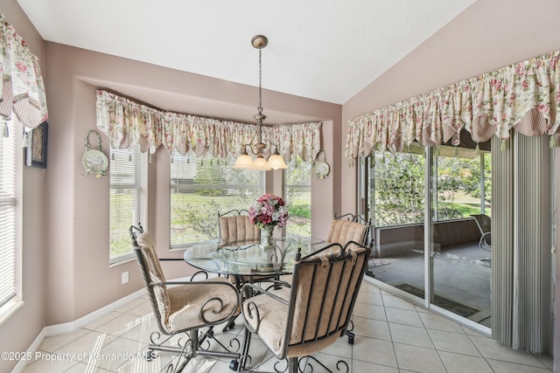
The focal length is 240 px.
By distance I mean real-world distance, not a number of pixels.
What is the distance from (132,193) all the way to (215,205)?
1.11m

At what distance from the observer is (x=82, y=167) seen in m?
2.33

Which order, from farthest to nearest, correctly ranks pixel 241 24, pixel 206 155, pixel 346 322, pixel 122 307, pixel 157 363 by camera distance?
pixel 206 155
pixel 122 307
pixel 241 24
pixel 157 363
pixel 346 322

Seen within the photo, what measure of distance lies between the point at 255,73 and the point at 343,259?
2.45m

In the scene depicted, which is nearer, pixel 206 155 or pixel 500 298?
pixel 500 298

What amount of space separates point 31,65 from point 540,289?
4.02 metres

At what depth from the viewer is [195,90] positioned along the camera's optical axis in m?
2.77

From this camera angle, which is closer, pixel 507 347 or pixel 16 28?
pixel 16 28

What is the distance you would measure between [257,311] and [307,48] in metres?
2.52

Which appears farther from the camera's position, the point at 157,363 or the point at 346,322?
the point at 157,363

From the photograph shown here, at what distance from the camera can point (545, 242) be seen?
1.85 m

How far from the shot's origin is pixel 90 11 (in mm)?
1938

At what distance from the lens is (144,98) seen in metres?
2.75

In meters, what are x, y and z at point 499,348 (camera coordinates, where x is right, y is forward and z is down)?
(1.85, 2.03, 1.37)

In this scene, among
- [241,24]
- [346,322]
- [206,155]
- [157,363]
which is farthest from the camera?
[206,155]

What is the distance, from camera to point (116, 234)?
279 cm

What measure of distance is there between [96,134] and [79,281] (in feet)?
4.79

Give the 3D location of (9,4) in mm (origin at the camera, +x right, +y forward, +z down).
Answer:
(-1851, 1643, -1244)

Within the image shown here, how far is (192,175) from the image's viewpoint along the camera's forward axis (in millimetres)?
3541

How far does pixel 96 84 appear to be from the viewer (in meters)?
2.39

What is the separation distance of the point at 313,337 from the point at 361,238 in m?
1.23

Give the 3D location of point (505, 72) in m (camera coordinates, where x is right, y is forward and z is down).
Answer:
(1.79, 1.91, -0.91)

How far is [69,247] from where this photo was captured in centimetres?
224
